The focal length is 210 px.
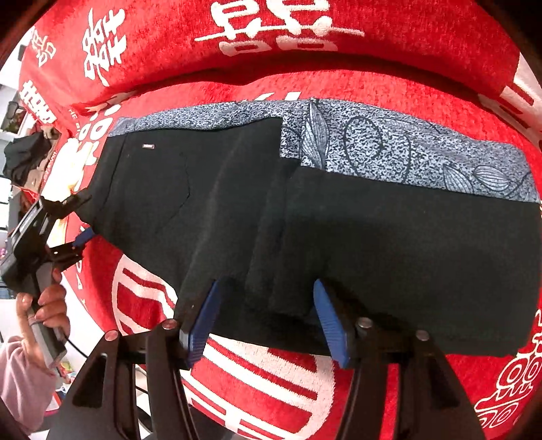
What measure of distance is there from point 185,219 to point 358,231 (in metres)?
0.13

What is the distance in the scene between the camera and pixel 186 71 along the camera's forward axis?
0.24 meters

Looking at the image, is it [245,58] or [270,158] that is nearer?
[270,158]

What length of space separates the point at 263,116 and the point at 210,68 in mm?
182

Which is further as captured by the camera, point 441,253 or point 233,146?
point 233,146

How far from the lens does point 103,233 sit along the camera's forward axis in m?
0.21

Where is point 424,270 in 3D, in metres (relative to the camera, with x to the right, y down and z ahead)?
(0.092, 0.024, 0.096)

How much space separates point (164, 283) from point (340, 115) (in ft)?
0.66

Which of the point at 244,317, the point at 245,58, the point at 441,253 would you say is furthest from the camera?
the point at 245,58

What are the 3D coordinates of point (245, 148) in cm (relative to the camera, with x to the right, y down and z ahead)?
(-1.8, -6.5, 15.6)

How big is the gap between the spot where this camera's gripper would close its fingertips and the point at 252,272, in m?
0.01

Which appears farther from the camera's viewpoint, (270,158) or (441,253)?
(270,158)

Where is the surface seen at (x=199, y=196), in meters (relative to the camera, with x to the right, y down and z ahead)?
(-0.057, -0.029, 0.168)

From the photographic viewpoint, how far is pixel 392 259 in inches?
4.14

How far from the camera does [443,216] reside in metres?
0.10

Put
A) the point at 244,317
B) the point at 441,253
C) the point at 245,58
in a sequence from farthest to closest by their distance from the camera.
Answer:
the point at 245,58 → the point at 244,317 → the point at 441,253

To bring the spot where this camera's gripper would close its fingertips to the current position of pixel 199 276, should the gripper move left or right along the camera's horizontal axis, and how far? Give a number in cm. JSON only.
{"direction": "left", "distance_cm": 5.1}

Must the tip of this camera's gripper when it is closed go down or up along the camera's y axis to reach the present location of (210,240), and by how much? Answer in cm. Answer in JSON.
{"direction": "up", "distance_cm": 2.9}

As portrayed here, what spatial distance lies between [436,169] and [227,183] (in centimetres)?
15.0

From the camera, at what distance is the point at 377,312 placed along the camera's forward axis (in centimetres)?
10.2

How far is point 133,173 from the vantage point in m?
0.20

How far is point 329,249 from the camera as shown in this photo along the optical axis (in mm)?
121

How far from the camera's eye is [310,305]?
119 mm

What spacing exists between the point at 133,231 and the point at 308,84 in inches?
9.79

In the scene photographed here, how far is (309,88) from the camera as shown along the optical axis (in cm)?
18.9

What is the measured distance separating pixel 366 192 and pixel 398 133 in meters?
0.05

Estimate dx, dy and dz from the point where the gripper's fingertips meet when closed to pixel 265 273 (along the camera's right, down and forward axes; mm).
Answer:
(-3, -9, 1)
